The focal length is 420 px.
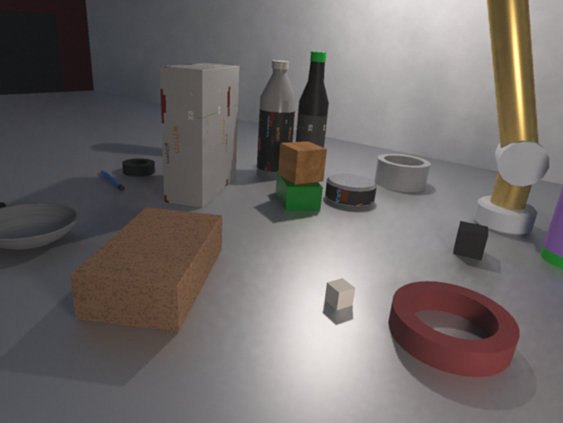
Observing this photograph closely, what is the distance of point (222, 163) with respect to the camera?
703 mm

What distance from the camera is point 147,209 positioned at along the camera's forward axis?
50.1 centimetres

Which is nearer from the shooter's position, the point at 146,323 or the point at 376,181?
the point at 146,323

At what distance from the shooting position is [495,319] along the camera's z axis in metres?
0.383

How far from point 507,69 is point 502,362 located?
413mm

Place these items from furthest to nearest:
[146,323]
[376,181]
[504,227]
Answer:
1. [376,181]
2. [504,227]
3. [146,323]

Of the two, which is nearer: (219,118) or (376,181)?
(219,118)

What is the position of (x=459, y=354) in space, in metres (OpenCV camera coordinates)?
(0.143, 0.114, 0.336)

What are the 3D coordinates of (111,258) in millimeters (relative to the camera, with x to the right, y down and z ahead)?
(-156, 43, 386)

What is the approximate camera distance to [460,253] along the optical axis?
55.0 centimetres

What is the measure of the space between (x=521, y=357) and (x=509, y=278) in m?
0.155

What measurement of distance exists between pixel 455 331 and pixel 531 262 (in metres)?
0.224

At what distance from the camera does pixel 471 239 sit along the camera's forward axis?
0.539 m

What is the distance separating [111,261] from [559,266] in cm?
53.3

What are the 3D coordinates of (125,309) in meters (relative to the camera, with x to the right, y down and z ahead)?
(-0.135, 0.085, 0.365)

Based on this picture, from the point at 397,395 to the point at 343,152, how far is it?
788 mm

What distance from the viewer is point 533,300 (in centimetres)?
45.9

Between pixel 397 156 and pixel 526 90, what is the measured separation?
29.8 cm

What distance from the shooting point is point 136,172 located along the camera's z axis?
0.757m

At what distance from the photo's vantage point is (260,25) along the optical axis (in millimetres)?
1248

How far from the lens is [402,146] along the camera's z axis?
109.8 centimetres

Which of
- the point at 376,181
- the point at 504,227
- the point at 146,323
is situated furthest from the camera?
the point at 376,181

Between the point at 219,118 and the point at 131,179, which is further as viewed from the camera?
the point at 131,179
